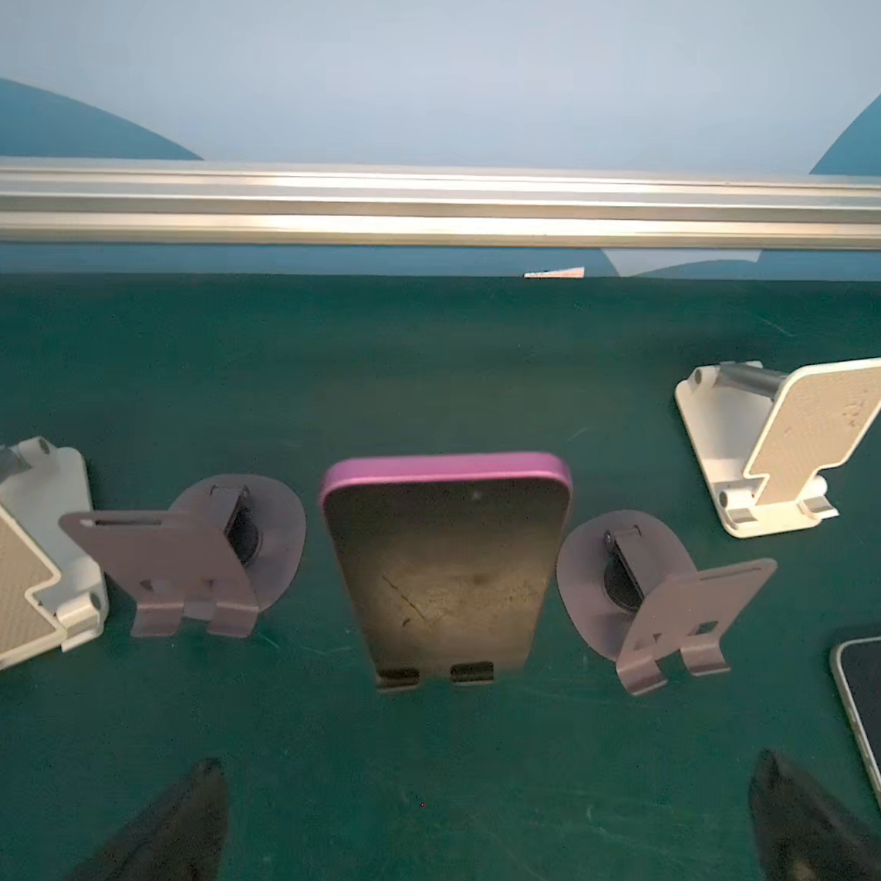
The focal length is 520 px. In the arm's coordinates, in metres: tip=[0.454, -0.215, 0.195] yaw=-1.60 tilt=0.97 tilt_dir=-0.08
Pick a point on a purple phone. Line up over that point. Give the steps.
Purple phone: at (445, 529)
Spot straight below the gripper: (455, 789)
Offset right in the picture: about -0.009 m
Offset up in the picture: about 0.061 m
Picture right, in the arm's axes = (cos(yaw), sin(yaw)) = (cos(-1.60), sin(-1.60)) = (-0.029, -1.000)
Picture up, in the arm's axes = (-sin(yaw), cos(yaw)) = (1.000, -0.029)
Move = offset right * picture right + offset up * picture up = -0.009 * (-0.029, -1.000) + 0.061 * (1.000, -0.029) = (0.061, 0.007) m
New position = tip + move = (0.454, -0.215) + (0.061, 0.007) = (0.515, -0.208) m
Length of the move = sqrt(0.061^2 + 0.007^2) = 0.061 m
Lined up to begin with (within 0.02 m)? 0.061 >= 0.02, so no
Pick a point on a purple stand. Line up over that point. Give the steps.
Purple stand: at (203, 561)
Spot straight below the gripper: (455, 789)
Offset right in the picture: about -0.113 m
Offset up in the picture: about 0.082 m
Picture right, in the arm's axes = (cos(yaw), sin(yaw)) = (cos(-1.60), sin(-1.60)) = (-0.029, -1.000)
Picture up, in the arm's axes = (-sin(yaw), cos(yaw)) = (1.000, -0.029)
Move = offset right * picture right + offset up * picture up = -0.113 * (-0.029, -1.000) + 0.082 * (1.000, -0.029) = (0.085, 0.111) m
New position = tip + move = (0.454, -0.215) + (0.085, 0.111) = (0.539, -0.104) m
Length of the move = sqrt(0.085^2 + 0.111^2) = 0.140 m
Lined up to begin with (within 0.02 m)? 0.140 >= 0.02, so no
